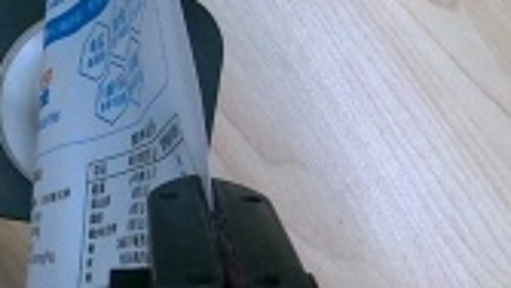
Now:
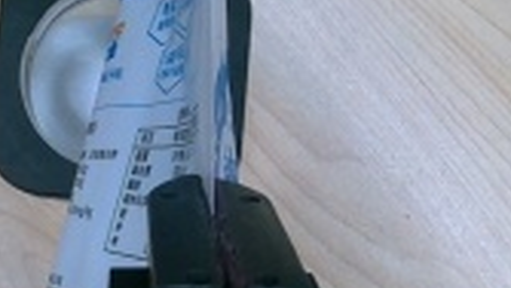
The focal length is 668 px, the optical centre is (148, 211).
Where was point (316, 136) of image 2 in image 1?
[266, 140]
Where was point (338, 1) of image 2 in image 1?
[298, 8]
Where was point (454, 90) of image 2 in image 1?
[396, 105]
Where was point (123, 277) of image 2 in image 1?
on the gripper
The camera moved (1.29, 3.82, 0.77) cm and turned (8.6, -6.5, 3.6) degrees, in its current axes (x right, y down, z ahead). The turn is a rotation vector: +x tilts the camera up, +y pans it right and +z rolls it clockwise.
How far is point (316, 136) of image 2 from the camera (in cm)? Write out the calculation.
Match in image 1: (266, 140)
Lens distortion: small
Corrected for the turn = (266, 140) rotated by (-8.6, 6.5, -3.6) degrees = (344, 230)
Parallax in y = 230 - 136 = 94 px
Pixels from centre = 230 - 211 = 19 px
Depth = (focal length * move down - pixels from centre * move ahead) / parallax = (668 * 3.82 - 19 * 0.77) / 94 = (2551.76 - 14.63) / 94 = 2537.13 / 94 = 27.0 cm
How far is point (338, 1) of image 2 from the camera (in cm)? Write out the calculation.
Match in image 1: (298, 8)
Lens distortion: small
Corrected for the turn = (298, 8) rotated by (-8.6, 6.5, -3.6) degrees = (363, 98)
Parallax in y = 98 - 1 = 97 px
Pixels from centre = 98 - 211 = -113 px
Depth = (focal length * move down - pixels from centre * move ahead) / parallax = (668 * 3.82 - (-113) * 0.77) / 97 = (2551.76 - (-87.01)) / 97 = 2638.77 / 97 = 27.2 cm
